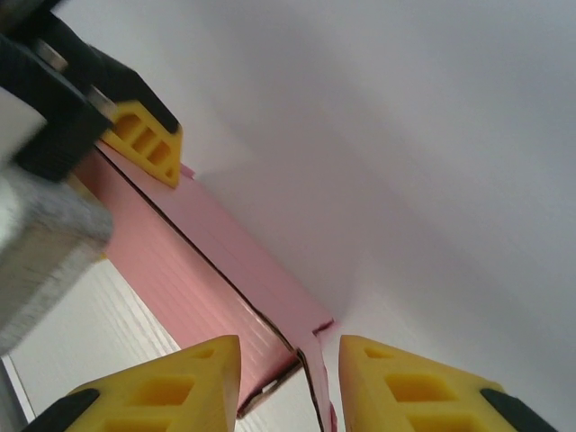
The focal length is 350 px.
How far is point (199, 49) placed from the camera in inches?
11.77

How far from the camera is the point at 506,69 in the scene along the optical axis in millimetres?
249

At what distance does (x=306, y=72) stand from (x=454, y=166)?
132 mm

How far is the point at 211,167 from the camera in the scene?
10.54 inches

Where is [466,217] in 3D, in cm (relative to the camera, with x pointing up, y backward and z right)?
(-0.1, -22.9, 11.6)

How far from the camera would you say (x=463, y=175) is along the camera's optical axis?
0.774ft

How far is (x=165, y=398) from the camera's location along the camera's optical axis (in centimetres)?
7.1

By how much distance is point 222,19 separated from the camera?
0.303 m

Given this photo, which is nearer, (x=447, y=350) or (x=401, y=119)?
(x=447, y=350)

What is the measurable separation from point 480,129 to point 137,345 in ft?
0.918

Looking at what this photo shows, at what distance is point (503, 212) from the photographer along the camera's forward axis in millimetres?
226

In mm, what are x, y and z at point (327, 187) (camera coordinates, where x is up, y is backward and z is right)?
(20, -249, 26)

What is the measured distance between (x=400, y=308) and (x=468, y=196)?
8.7cm

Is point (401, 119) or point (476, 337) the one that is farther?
point (401, 119)

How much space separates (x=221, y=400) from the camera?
6.9 cm

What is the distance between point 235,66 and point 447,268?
0.733ft

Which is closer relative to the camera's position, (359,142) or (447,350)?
(447,350)

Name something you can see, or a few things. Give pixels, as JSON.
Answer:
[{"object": "paper box", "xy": [216, 261]}]
